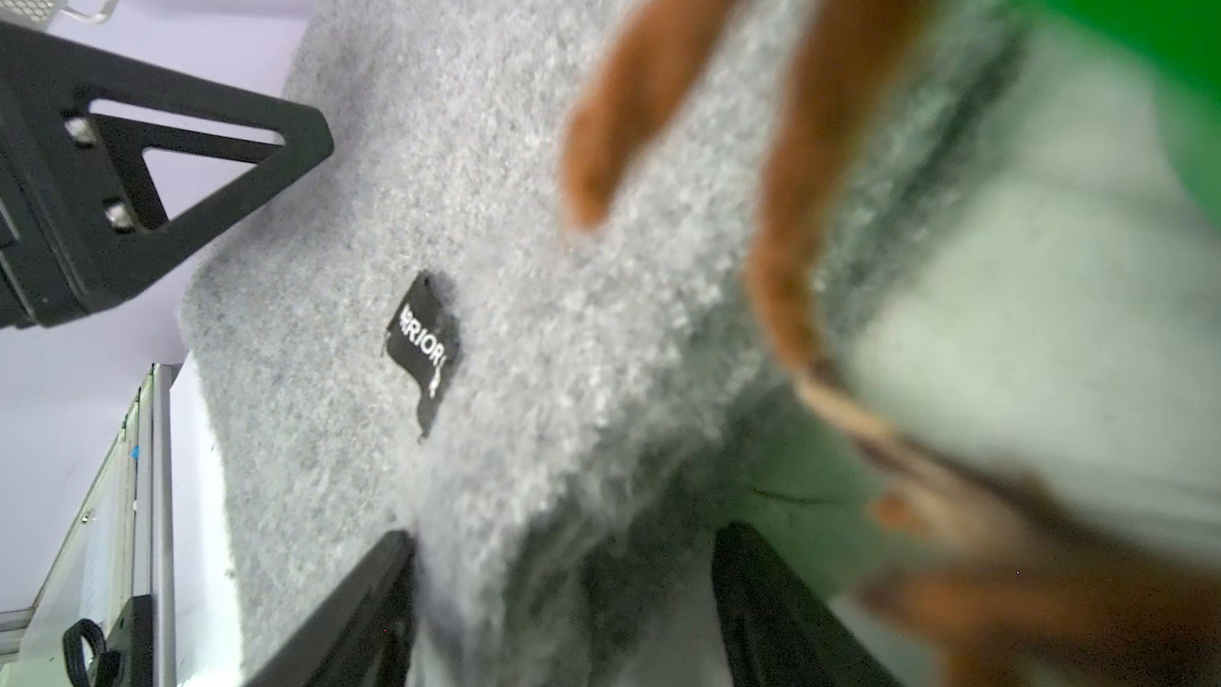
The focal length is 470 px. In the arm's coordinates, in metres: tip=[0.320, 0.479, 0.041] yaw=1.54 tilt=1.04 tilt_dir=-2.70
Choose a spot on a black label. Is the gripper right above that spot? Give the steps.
Black label: at (421, 331)
Going straight down, the gripper lands at: (566, 555)
Error right in the picture ≈ -0.042 m
Error up in the picture ≈ 0.050 m
Picture right, in the arm's axes = (cos(yaw), sin(yaw)) = (cos(1.54), sin(1.54)) = (0.031, 1.000)
Picture up, in the arm's axes = (-sin(yaw), cos(yaw)) = (-1.000, 0.031)
Move = error right * picture right + error up * picture up = -0.042 * (0.031, 1.000) + 0.050 * (-1.000, 0.031) = (-0.051, -0.040) m
Target = tip + move = (0.320, 0.479) + (-0.051, -0.040) = (0.269, 0.439) m
Length of the move = sqrt((-0.051)^2 + (-0.040)^2) = 0.065 m
Lined up (within 0.02 m)? 0.065 >= 0.02, so no
